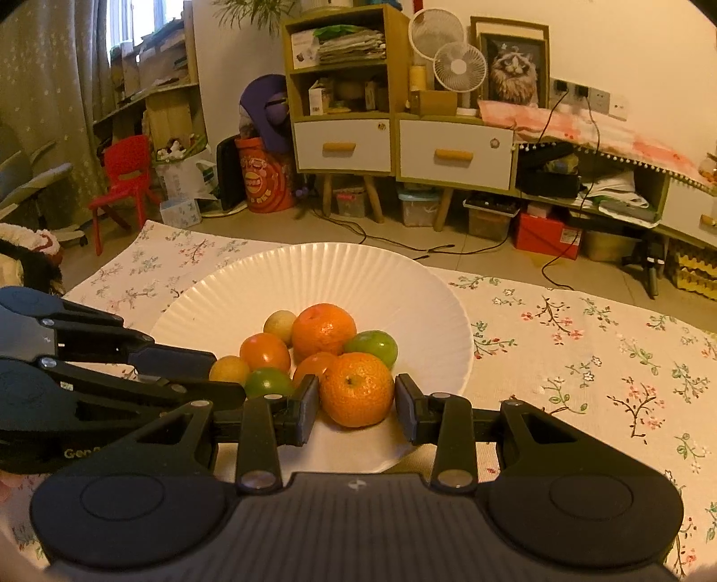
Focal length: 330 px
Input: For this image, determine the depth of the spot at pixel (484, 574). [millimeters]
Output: Close to 32mm.
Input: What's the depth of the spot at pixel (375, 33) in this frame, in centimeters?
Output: Its depth is about 77.4cm.
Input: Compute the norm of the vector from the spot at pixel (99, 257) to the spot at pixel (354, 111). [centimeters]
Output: Estimated: 130.8cm.
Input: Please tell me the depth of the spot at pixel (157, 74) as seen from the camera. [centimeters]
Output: It's roughly 142.4cm from the lens.
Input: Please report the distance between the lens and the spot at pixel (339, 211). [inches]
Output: 49.4in from the camera.
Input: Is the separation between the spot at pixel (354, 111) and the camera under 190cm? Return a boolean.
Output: True
